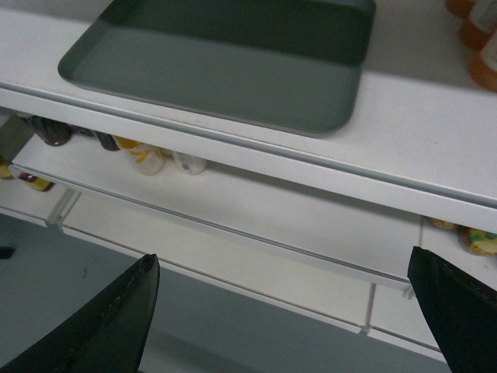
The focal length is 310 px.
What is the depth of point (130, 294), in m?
0.08
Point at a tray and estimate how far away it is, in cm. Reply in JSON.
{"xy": [226, 58], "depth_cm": 37.5}
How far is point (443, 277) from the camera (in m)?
0.09
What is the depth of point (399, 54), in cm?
37.3
